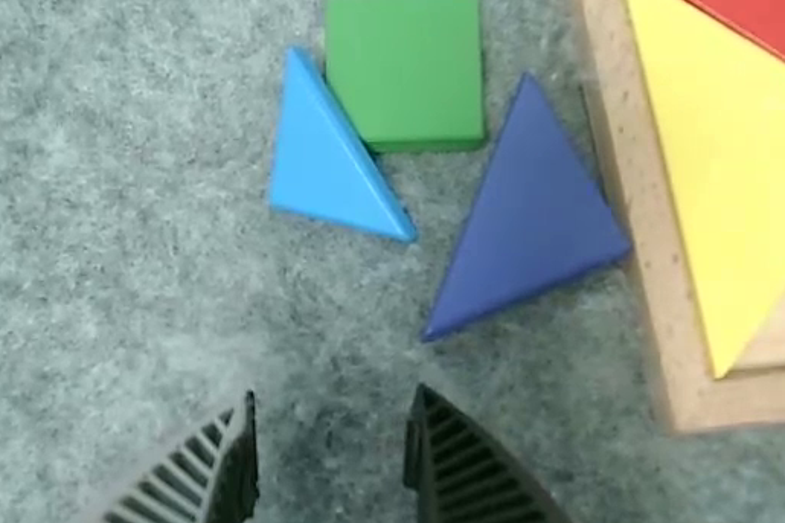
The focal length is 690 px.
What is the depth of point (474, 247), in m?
0.149
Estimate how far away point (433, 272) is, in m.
0.155
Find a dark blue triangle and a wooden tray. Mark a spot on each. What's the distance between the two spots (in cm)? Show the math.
Dark blue triangle: at (525, 209), depth ≈ 14.9 cm
Wooden tray: at (662, 291), depth ≈ 14.5 cm
Offset in the image plane ≈ 3.3 cm
Depth offset = 14.9 − 14.5 = 0.4 cm
Total distance = √(offset in the image plane² + depth offset²) = √(3.3² + 0.4²) = 3.3 cm
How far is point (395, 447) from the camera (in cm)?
14.7
